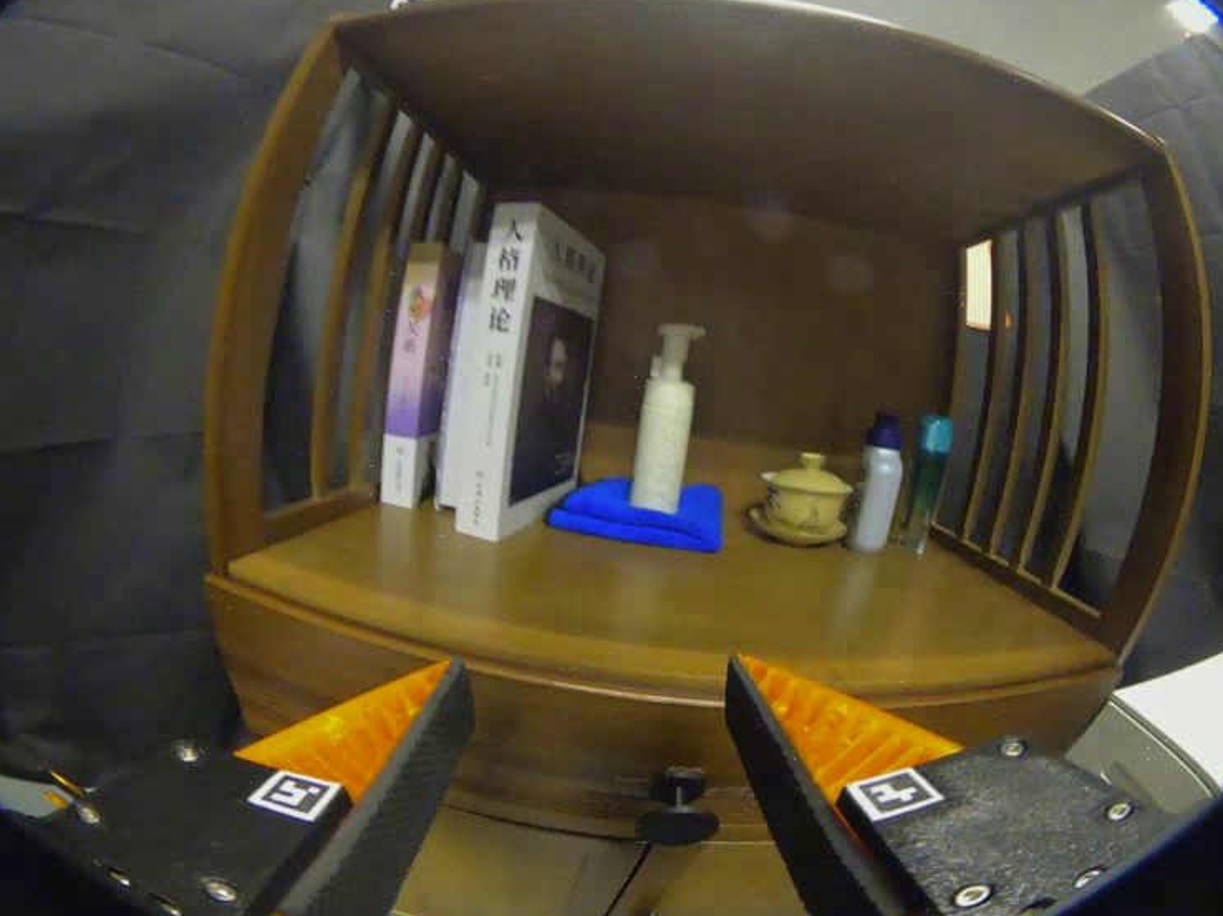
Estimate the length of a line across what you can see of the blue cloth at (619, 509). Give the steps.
Actual size ≈ 13.3 cm
Edge pixels: (560, 503), (722, 520)
Size in pixels = √((722 - 560)² + (520 - 503)²) = 163 px
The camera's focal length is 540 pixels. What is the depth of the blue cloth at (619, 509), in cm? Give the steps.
Distance from the camera = focal length × actual size / size in pixels = 540 × 13.3 / 163 = 44.1 cm
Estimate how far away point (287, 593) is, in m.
0.238
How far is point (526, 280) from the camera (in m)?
0.343
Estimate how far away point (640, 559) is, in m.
0.372
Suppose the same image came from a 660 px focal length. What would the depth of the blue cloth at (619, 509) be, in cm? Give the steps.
Distance from the camera = focal length × actual size / size in pixels = 660 × 13.3 / 163 = 53.9 cm
